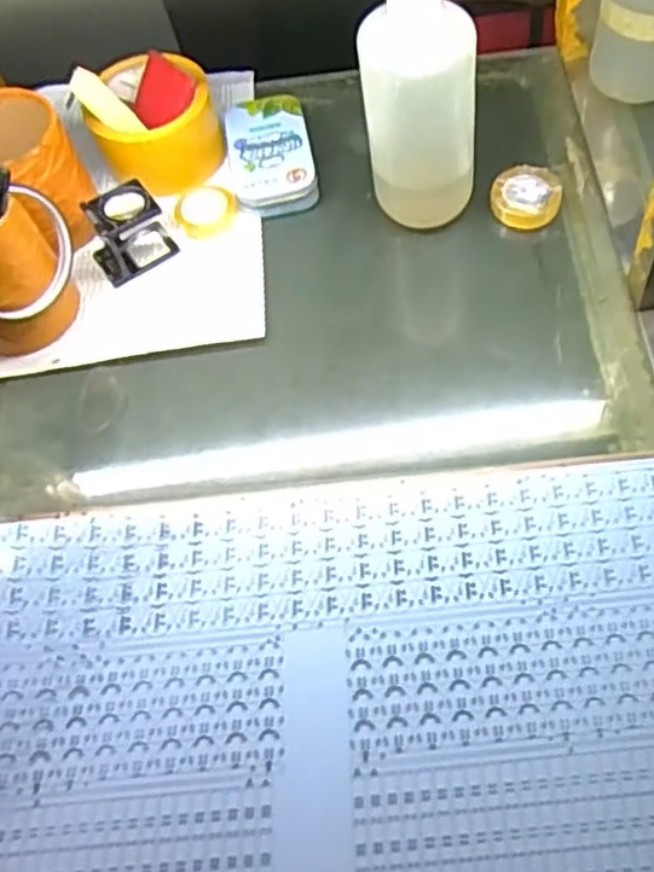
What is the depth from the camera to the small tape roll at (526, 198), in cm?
59.7
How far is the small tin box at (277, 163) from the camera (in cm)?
62.9
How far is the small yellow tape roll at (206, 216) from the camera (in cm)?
60.8
